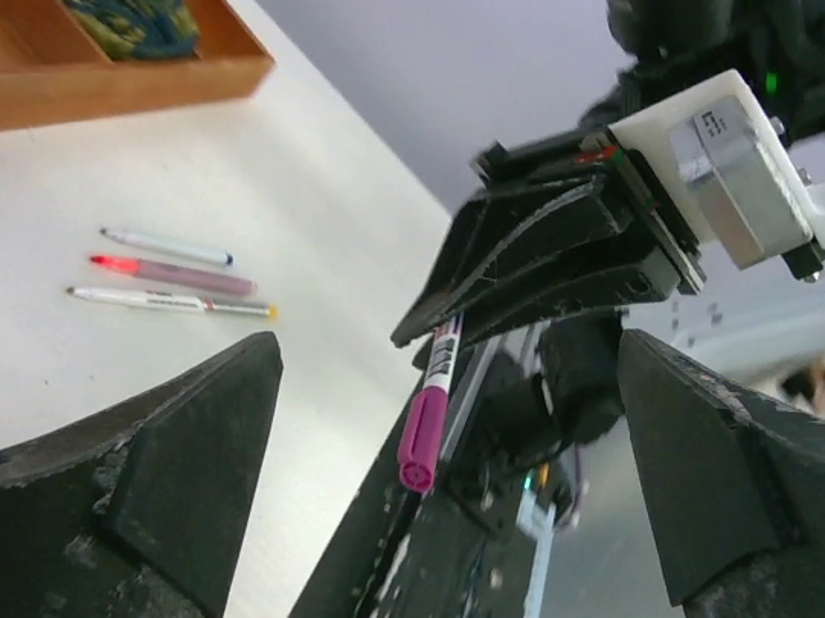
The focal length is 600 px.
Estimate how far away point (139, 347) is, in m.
0.33
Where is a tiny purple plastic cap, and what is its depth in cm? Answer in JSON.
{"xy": [421, 440], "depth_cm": 19.4}
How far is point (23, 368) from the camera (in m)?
0.28
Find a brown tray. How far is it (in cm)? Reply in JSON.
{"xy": [31, 69], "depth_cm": 32.7}
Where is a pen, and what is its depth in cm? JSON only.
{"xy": [133, 267], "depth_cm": 35.3}
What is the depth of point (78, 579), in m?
0.07
